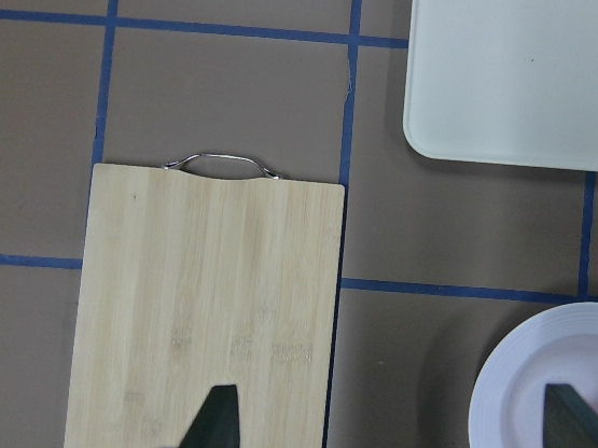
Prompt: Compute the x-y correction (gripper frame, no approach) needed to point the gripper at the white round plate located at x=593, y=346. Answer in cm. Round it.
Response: 22 cm to the right; 9 cm down

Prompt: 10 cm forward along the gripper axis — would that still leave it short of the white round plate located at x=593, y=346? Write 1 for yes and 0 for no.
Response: 1

